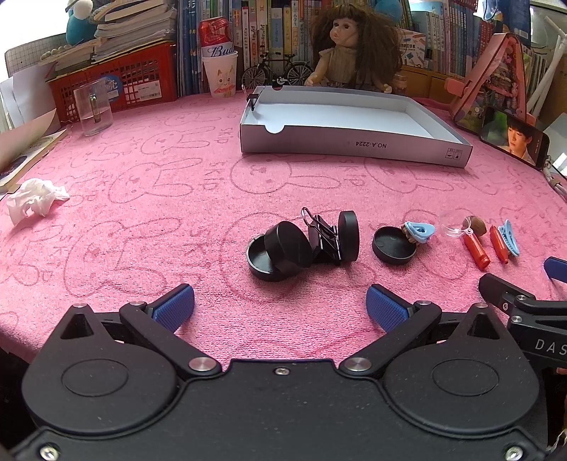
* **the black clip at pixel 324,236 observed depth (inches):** 7
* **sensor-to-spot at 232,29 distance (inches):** 19
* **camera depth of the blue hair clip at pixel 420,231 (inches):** 7
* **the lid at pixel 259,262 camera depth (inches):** 7
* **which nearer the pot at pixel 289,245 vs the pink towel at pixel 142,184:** pot
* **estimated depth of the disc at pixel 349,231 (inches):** 6
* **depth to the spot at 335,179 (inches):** 10
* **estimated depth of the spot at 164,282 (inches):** 6
